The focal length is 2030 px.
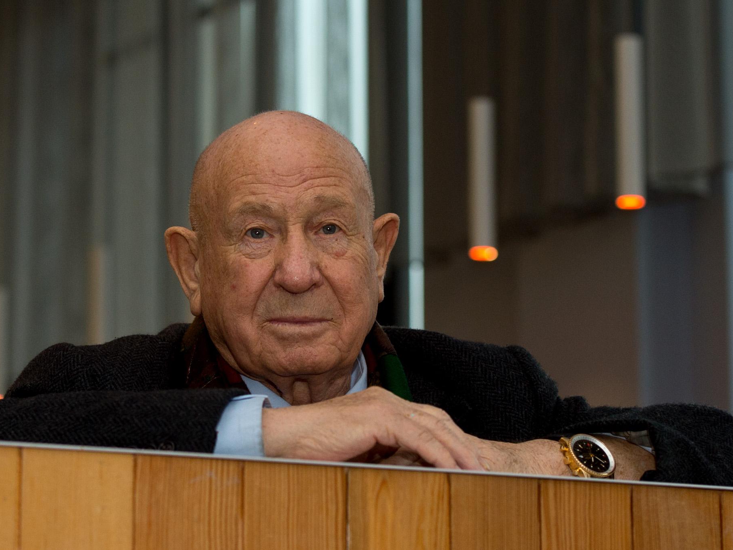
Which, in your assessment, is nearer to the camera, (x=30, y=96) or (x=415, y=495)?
(x=415, y=495)

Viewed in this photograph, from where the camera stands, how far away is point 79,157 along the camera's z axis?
1370cm

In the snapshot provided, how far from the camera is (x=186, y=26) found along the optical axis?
39.6 ft

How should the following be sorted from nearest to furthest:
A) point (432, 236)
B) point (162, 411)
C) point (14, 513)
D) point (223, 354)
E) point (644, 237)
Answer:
point (14, 513) < point (162, 411) < point (223, 354) < point (644, 237) < point (432, 236)

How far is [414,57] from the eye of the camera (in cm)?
1002

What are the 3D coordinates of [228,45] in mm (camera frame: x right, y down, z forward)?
(-777, -1297, 11481)

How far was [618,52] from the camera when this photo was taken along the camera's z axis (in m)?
6.57

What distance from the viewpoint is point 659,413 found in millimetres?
3510

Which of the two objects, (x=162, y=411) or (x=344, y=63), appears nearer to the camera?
(x=162, y=411)

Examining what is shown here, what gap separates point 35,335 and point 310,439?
1146cm

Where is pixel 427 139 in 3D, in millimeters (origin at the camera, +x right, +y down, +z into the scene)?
(282, -629, 9454)

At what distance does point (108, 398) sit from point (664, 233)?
17.6 ft

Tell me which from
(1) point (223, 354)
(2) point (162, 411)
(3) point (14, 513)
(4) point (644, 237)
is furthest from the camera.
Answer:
(4) point (644, 237)

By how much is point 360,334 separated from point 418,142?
21.4 ft

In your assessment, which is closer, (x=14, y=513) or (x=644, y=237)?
(x=14, y=513)

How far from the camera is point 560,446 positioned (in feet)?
10.8

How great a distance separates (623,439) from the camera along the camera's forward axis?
11.3 feet

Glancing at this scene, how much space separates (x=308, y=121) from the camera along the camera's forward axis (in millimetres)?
3658

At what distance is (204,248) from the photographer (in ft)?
12.0

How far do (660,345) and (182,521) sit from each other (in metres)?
5.86

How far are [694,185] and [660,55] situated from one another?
0.49m

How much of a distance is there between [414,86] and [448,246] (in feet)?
3.81

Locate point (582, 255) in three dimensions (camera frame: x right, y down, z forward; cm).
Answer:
(88, -8, 830)
